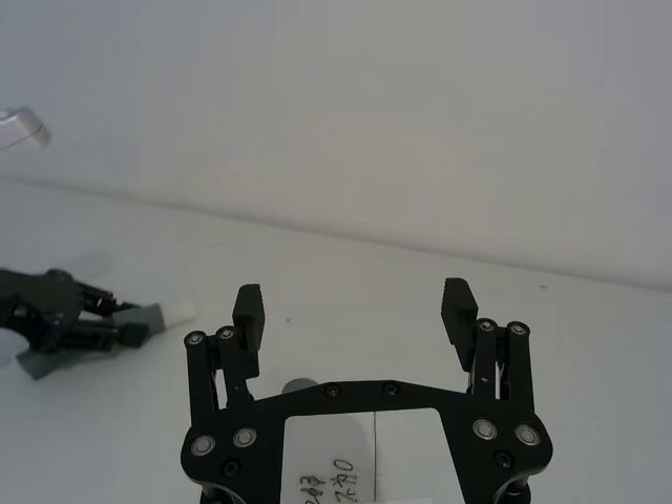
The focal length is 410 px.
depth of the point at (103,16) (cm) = 43
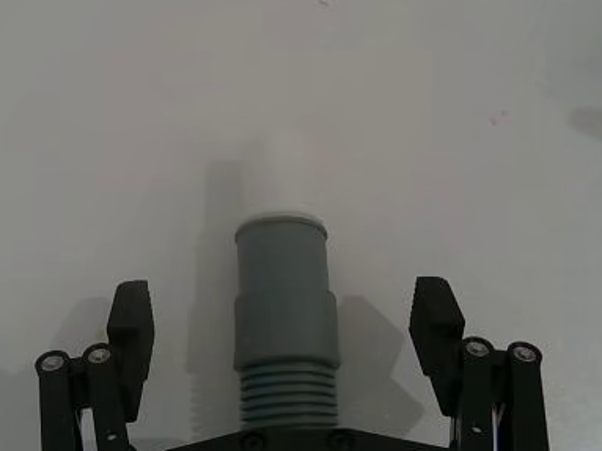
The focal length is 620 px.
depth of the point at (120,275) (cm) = 16
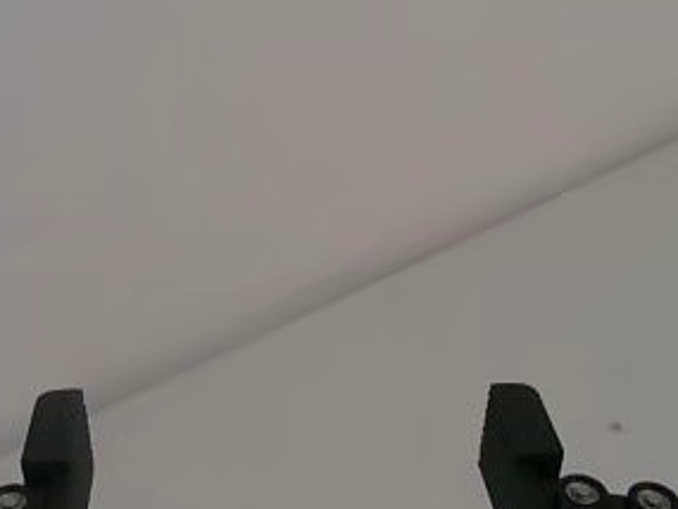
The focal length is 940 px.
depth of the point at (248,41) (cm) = 41
